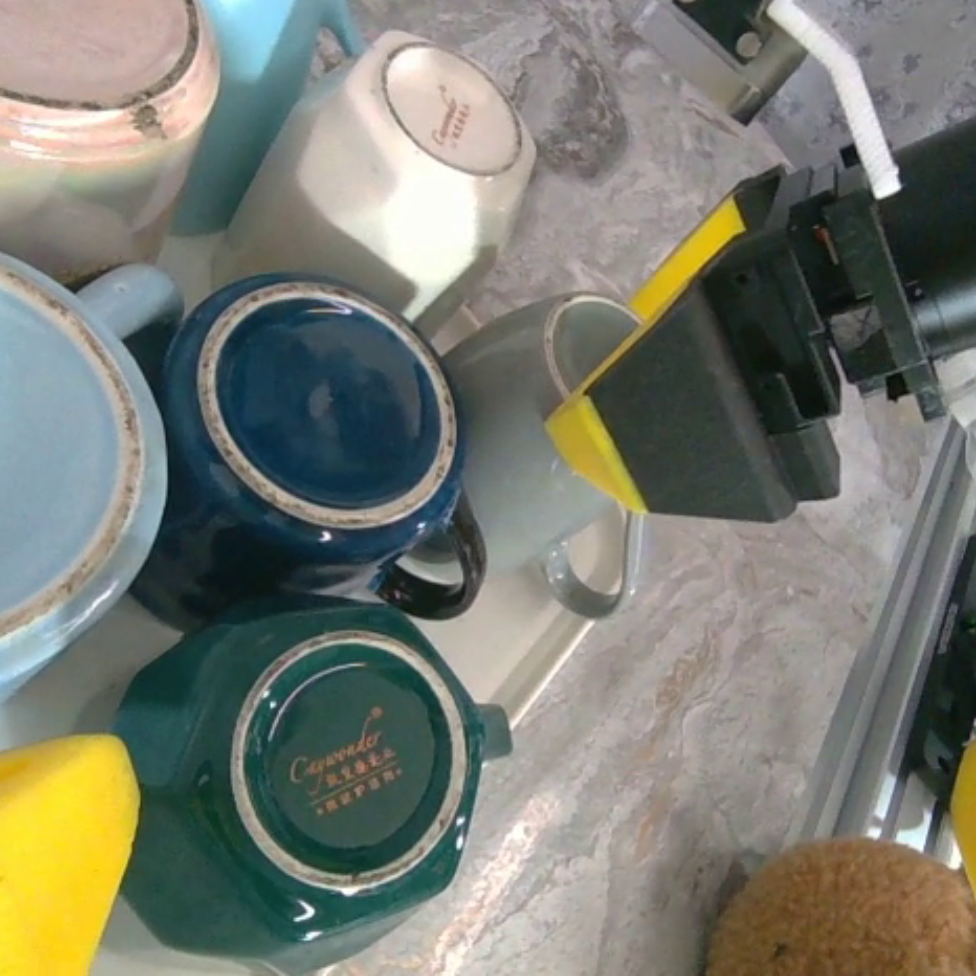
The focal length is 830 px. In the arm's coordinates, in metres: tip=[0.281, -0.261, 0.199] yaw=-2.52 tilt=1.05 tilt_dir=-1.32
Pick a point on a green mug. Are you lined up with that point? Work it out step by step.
Green mug: at (302, 780)
Where the gripper would land, going straight down: (331, 830)
Offset right in the image: about -0.006 m
Offset up in the image: about 0.008 m
Image right, in the arm's axes = (cos(yaw), sin(yaw)) = (cos(-2.52), sin(-2.52)) = (-0.813, -0.582)
Image up, in the arm's axes = (-sin(yaw), cos(yaw)) = (0.582, -0.813)
Move = offset right * image right + offset up * image up = -0.006 * (-0.813, -0.582) + 0.008 * (0.582, -0.813) = (0.010, -0.003) m
Goal = tip + move = (0.281, -0.261) + (0.010, -0.003) = (0.291, -0.264) m
Distance to move = sqrt(0.010^2 + (-0.003)^2) = 0.010 m
Lined up (within 0.02 m)? 0.010 < 0.02, so yes
